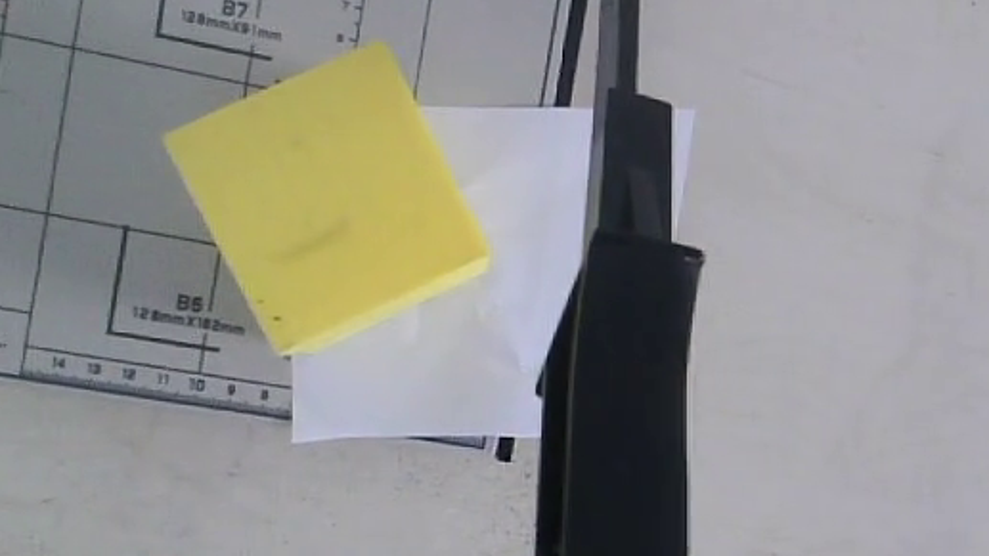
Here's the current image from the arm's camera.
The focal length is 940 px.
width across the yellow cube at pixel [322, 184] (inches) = 2.3
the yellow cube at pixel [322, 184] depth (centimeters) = 23.9
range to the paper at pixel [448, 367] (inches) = 11.8
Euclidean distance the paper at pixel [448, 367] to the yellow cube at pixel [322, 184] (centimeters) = 7.9
